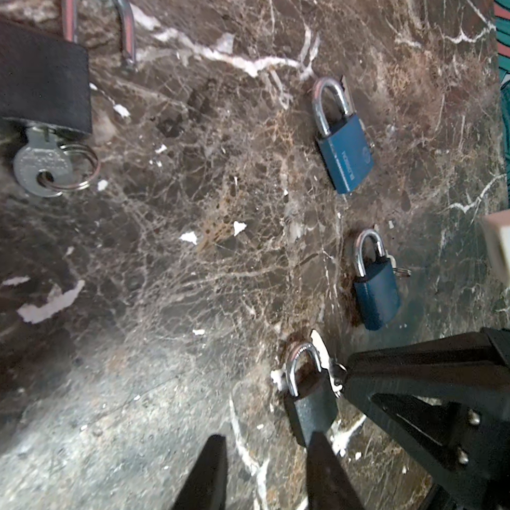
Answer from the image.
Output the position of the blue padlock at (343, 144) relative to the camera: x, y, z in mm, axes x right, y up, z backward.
(49, 60, -209)
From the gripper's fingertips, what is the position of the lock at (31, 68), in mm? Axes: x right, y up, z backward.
(-71, 104, -15)
